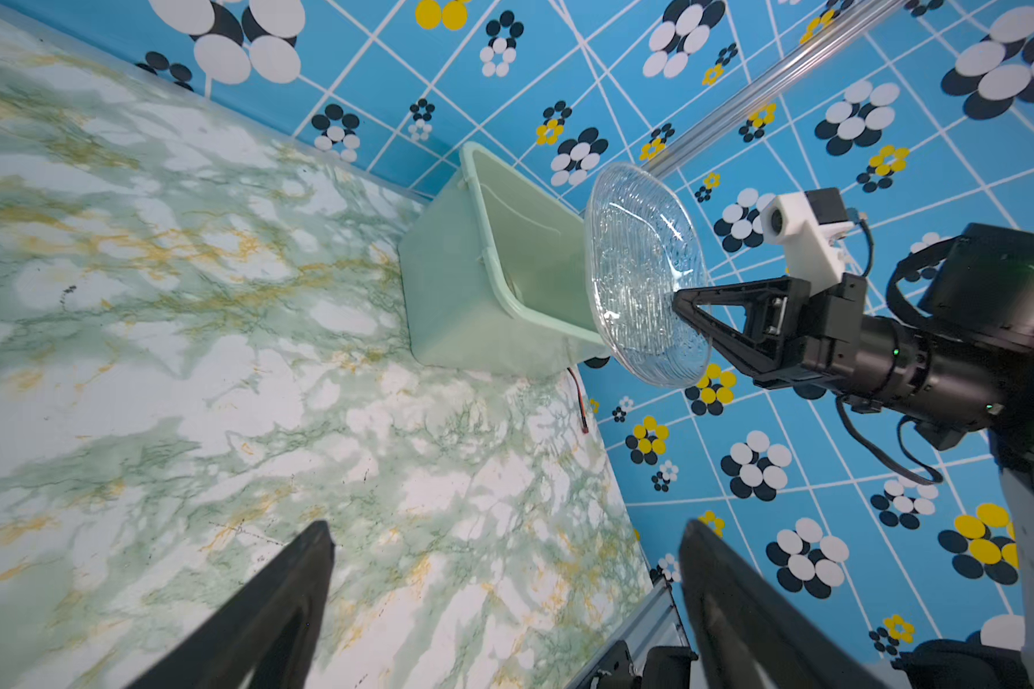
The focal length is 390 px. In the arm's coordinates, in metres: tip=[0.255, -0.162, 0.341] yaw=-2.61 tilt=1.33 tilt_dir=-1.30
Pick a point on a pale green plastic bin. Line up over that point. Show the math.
Pale green plastic bin: at (489, 249)
Spot straight below the gripper: (145, 647)
Offset right in the image ≈ 0.112 m
Offset up in the image ≈ 0.326 m
Image right, in the arm's axes = (cos(yaw), sin(yaw)) = (cos(-2.61), sin(-2.61)) = (-0.862, -0.507)
Image up, in the arm's axes = (-sin(yaw), cos(yaw)) = (0.507, -0.862)
Move = offset right × image right + offset up × image up = 0.112 × (-0.862, -0.507) + 0.326 × (0.507, -0.862) = (0.069, -0.338) m
New position = tip + move = (0.255, -0.162) + (0.069, -0.338) = (0.324, -0.500) m
Distance to move = √(0.069² + (-0.338)²) = 0.345 m
Lined up before moving (within 0.02 m)? 0.345 ≥ 0.02, so no
